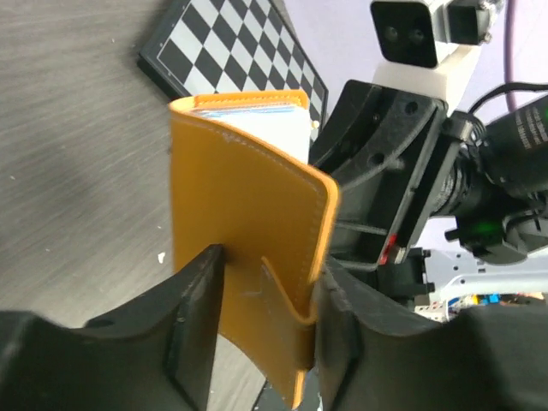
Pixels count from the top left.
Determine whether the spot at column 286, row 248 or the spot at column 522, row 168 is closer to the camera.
the spot at column 286, row 248
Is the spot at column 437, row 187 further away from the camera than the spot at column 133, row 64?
no
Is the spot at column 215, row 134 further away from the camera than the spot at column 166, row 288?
yes
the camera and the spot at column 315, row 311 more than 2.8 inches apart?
yes
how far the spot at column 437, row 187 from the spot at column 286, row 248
5.1 inches
